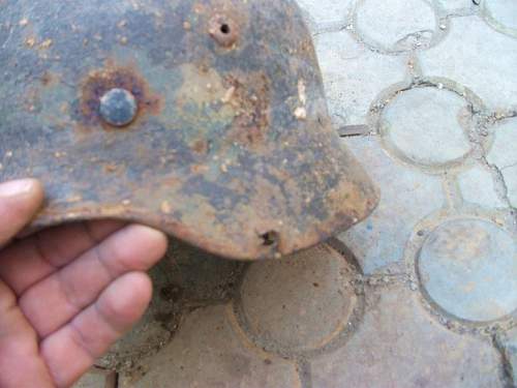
(1) How wide do my fingers need to spread to hold the helmet rivet @ [118, 107]?
Solution: 1.4 cm
